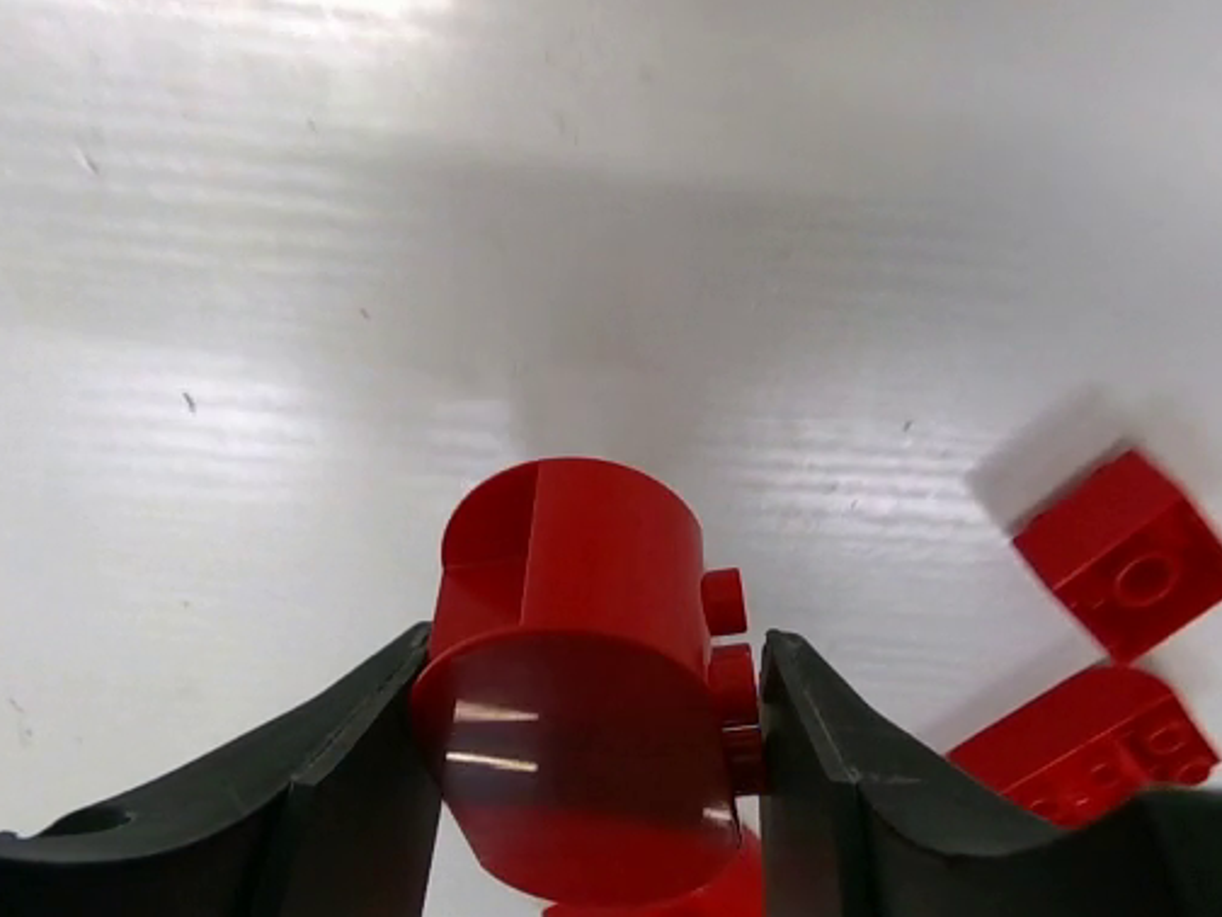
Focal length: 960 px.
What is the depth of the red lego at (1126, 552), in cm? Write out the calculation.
True size ≈ 3.6 cm
Edge pixels: (1074, 488), (1183, 624)
Size in the image = √((1183 - 1074)² + (624 - 488)²) = 174 px
Distance from the camera = focal length · true size / size in the image = 960 · 3.6 / 174 = 19.9 cm
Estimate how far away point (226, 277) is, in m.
0.168
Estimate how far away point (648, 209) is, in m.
0.168
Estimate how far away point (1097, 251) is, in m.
0.178
